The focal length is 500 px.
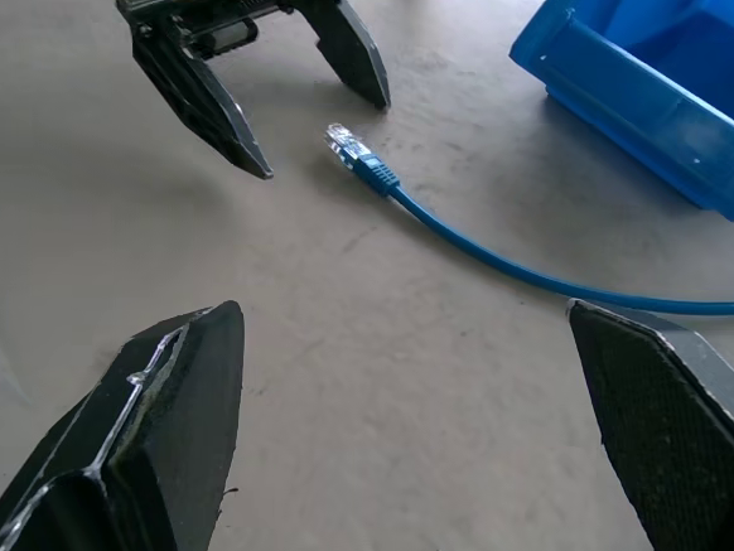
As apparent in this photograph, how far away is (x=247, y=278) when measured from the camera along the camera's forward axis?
0.190m

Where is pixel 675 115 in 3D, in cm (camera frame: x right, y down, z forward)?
(12.2, -6.4, 19.9)

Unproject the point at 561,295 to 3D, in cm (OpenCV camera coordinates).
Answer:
(7.7, 0.8, 20.0)

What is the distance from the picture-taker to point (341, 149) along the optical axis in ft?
0.723

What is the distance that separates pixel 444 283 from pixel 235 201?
0.092m

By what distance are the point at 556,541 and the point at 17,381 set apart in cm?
17.7

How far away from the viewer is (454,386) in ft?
0.580

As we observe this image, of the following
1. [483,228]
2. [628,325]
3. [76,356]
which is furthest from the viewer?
[483,228]

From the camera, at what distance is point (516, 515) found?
0.506 feet

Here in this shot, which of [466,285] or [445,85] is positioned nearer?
[466,285]

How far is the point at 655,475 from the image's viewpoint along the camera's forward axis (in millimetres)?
74

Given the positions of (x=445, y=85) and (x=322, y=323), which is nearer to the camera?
(x=322, y=323)

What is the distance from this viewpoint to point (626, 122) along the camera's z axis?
21.1cm

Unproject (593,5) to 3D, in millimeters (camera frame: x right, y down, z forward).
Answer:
(102, -122, 224)

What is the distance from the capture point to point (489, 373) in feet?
0.591

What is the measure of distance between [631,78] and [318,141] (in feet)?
0.443

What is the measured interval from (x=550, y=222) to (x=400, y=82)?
110 millimetres

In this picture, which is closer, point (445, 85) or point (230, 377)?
point (230, 377)

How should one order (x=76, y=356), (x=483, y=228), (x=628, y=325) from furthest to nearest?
(x=483, y=228), (x=76, y=356), (x=628, y=325)

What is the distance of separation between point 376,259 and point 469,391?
6.4 cm

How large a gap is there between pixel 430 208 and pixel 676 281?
10.5 centimetres

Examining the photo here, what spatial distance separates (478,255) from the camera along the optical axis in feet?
0.667

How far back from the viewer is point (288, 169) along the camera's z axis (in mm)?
219
